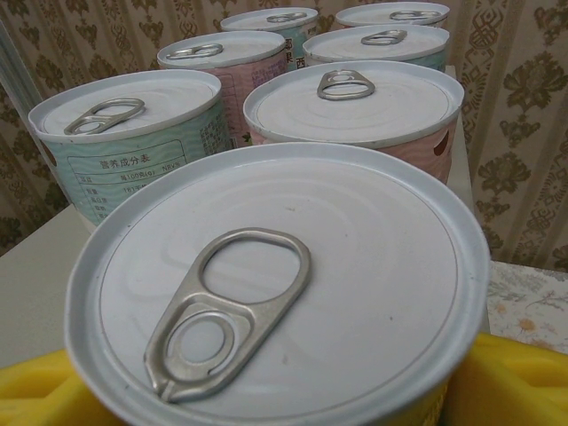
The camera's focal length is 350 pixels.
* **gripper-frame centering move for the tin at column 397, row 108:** right by 3 cm and up by 6 cm
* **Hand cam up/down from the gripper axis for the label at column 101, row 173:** up
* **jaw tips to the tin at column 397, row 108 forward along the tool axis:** 4 cm
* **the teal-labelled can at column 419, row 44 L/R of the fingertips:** right
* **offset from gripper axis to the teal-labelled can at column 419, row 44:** right by 6 cm and up by 8 cm
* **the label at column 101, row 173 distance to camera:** 12 cm
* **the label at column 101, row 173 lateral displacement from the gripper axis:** left by 6 cm
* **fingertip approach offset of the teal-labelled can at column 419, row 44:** 11 cm
